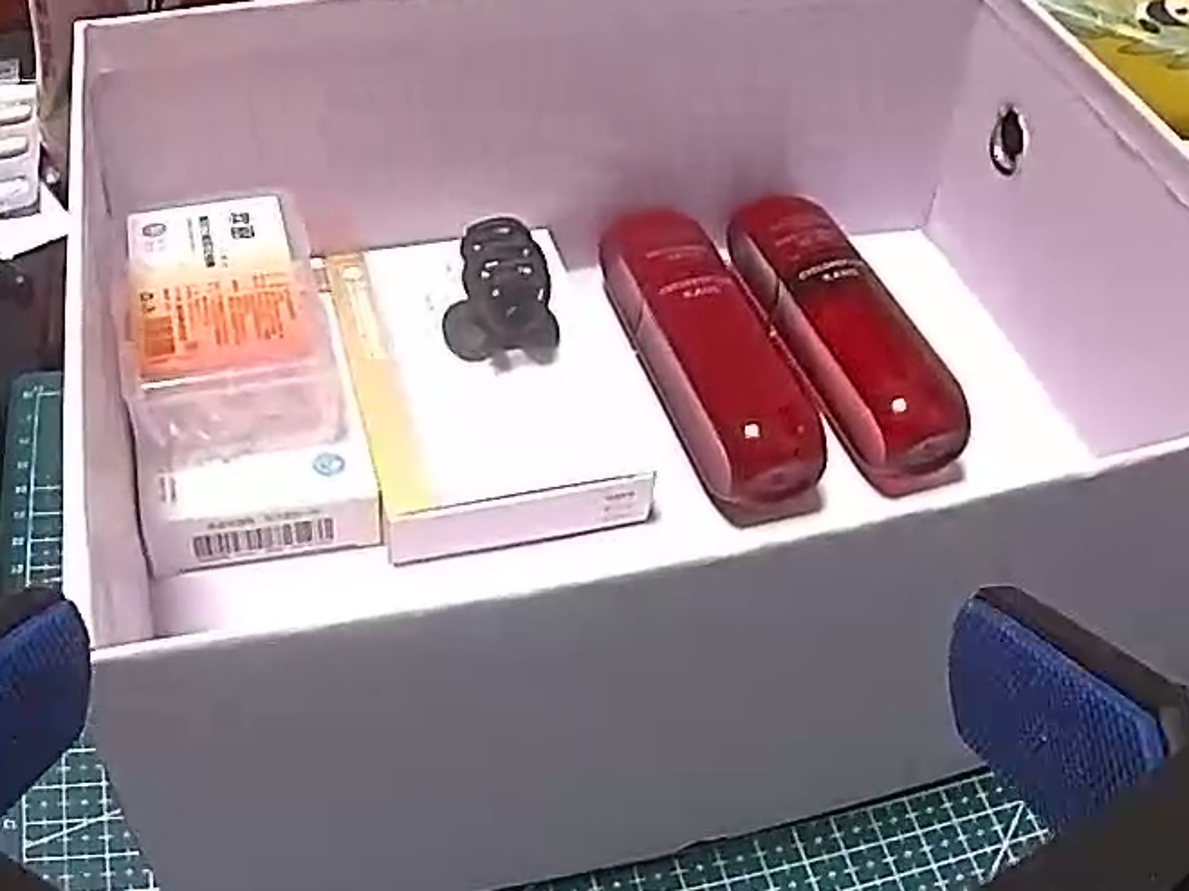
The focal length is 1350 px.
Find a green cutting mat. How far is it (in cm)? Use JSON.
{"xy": [686, 877], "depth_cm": 28.1}
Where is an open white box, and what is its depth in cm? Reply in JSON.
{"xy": [711, 652], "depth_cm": 23.1}
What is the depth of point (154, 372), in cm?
32.8
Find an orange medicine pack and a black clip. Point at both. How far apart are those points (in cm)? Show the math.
Orange medicine pack: pixel (233, 363), depth ~ 33.2 cm
Black clip: pixel (504, 291), depth ~ 36.9 cm
Gap across the image ~ 7.0 cm
Depth gap = 36.9 - 33.2 = 3.7 cm
Straight-line distance = sqrt(gap across the image**2 + depth gap**2) = sqrt(7.0**2 + 3.7**2) = 7.9 cm
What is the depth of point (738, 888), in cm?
27.9
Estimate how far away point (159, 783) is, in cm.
21.7
